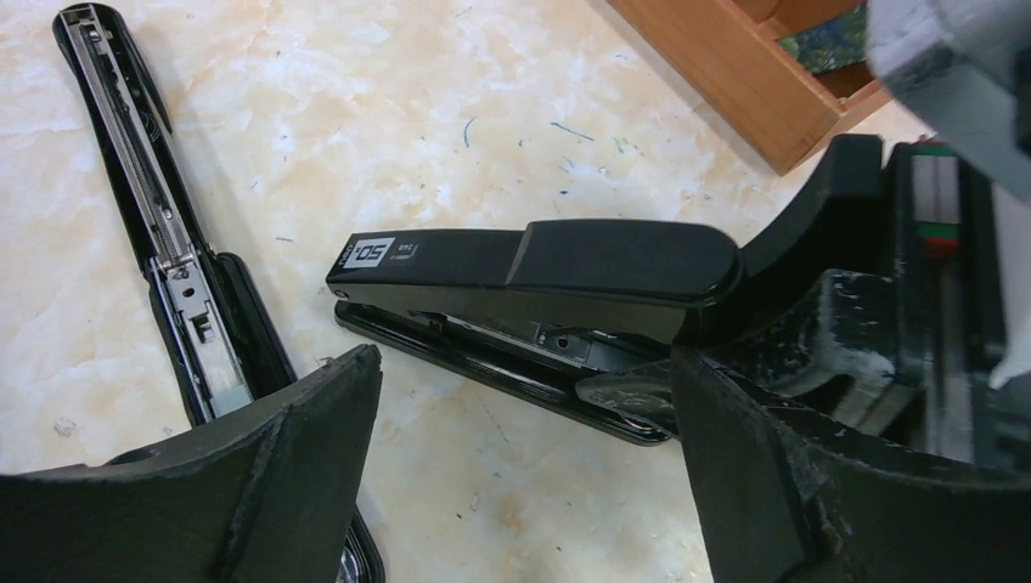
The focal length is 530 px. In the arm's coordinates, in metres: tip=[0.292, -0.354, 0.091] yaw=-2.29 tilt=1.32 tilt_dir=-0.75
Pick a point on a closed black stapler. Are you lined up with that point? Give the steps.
Closed black stapler: pixel (535, 270)
Spot straight below the gripper: (503, 417)
Error right in the image ≈ 0.001 m
Error up in the image ≈ 0.023 m
Image right, in the arm's axes = (cos(yaw), sin(yaw)) = (cos(-2.29), sin(-2.29)) = (-0.659, -0.752)
Image up, in the arm's axes = (-sin(yaw), cos(yaw)) = (0.752, -0.659)
Move = error right · image right + error up · image up = 0.001 · (-0.659, -0.752) + 0.023 · (0.752, -0.659) = (0.017, -0.016) m
Target = tip + move = (0.292, -0.354) + (0.017, -0.016) = (0.309, -0.370) m
Distance to move = √(0.017² + (-0.016)²) = 0.023 m
Lined up (within 0.02 m)? 0.023 ≥ 0.02, so no
